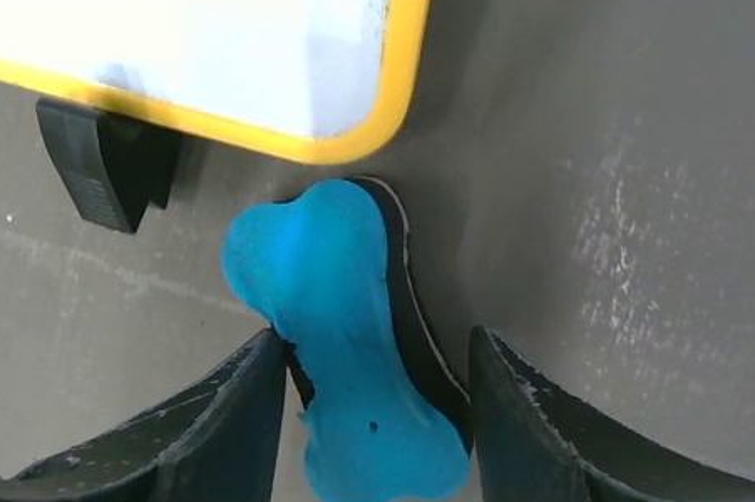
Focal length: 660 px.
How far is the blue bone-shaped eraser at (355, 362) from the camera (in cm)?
15.1
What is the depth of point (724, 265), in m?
0.147
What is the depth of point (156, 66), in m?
0.123
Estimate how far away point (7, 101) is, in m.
0.162
